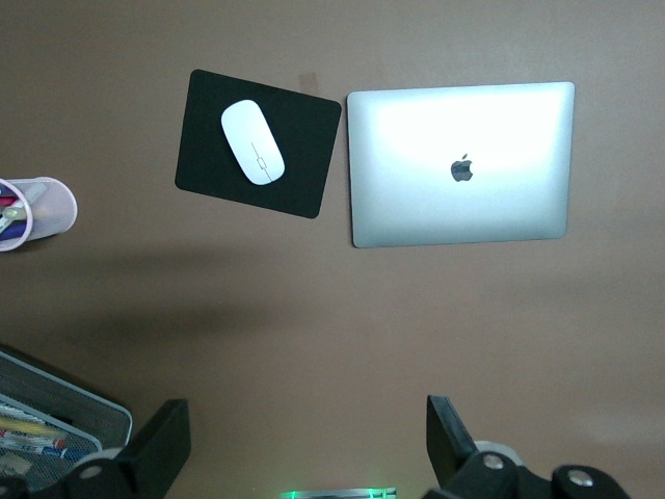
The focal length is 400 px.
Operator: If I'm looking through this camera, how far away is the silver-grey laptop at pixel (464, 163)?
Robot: 55.1 centimeters
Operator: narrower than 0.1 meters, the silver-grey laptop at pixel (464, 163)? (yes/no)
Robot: No
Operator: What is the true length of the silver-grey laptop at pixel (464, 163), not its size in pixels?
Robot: 30.3 centimeters
